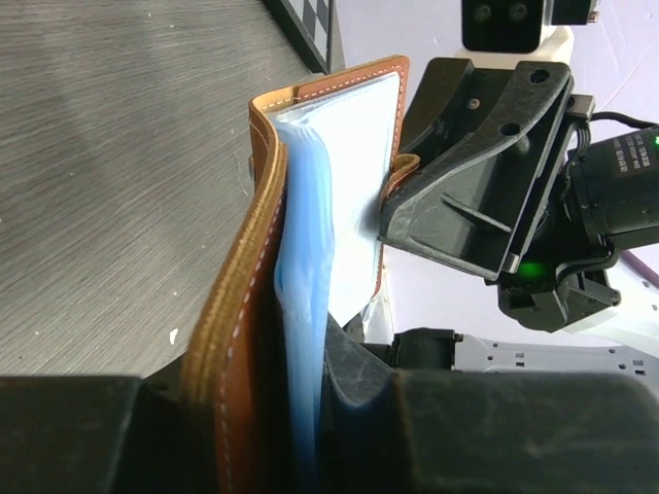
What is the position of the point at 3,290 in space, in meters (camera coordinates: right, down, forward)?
(-0.138, 0.019, 0.175)

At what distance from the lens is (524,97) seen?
0.20 metres

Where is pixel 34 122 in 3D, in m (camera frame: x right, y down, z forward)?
(-0.135, -0.057, 0.190)

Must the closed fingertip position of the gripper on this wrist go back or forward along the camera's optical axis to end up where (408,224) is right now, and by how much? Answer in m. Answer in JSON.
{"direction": "forward", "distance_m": 0.020}

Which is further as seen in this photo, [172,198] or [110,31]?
[172,198]

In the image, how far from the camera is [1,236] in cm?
17.5

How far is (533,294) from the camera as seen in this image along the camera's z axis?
12.33 inches

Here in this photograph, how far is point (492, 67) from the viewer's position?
0.787 feet

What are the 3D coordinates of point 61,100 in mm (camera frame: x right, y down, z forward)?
(-130, -71, 204)

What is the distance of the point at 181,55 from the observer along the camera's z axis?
0.30m

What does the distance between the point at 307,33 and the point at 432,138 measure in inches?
12.46

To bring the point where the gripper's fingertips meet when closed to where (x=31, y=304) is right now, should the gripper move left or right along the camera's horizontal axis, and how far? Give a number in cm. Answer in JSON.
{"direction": "left", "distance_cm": 11.7}

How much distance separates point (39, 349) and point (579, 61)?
2.283ft

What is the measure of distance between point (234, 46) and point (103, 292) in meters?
0.24

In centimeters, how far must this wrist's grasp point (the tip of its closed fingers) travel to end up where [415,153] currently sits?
9.9

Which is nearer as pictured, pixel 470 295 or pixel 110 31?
pixel 110 31

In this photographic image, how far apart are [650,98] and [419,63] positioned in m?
0.30

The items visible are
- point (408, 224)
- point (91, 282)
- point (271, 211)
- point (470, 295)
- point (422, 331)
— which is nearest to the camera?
point (271, 211)

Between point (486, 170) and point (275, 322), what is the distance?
157mm

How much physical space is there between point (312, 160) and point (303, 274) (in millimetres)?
23

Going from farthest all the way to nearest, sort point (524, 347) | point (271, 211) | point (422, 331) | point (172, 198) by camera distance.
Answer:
1. point (422, 331)
2. point (524, 347)
3. point (172, 198)
4. point (271, 211)

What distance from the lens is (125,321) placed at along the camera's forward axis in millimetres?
240

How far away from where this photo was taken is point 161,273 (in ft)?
0.89

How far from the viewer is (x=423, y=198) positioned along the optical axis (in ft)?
0.56

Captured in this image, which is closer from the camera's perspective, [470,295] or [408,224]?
[408,224]

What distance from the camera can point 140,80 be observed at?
25.6cm

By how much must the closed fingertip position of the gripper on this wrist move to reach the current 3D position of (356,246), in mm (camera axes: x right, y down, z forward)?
(26, -19, 12)
